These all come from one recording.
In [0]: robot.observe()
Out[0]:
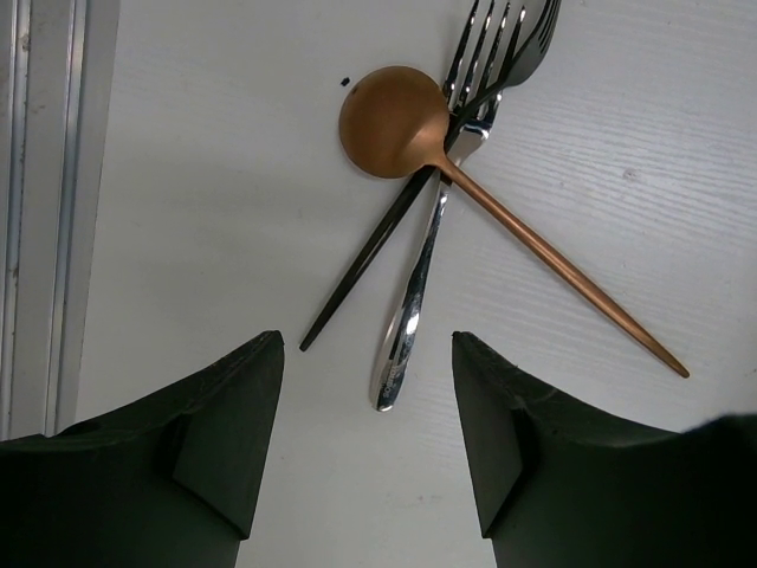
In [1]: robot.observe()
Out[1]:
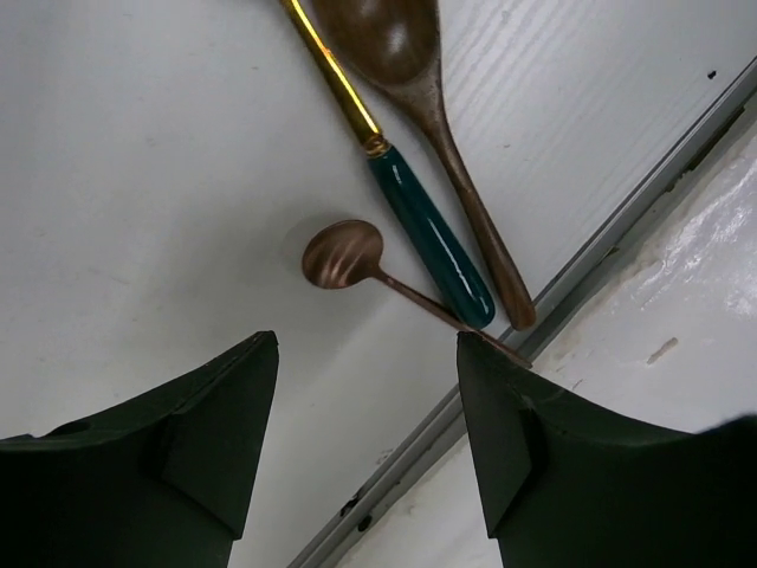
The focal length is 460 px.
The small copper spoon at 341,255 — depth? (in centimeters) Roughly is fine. Approx. 15 cm.
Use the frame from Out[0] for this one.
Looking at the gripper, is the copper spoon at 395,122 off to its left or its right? Right.
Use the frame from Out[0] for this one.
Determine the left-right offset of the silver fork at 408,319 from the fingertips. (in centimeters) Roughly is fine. Right 2 cm.
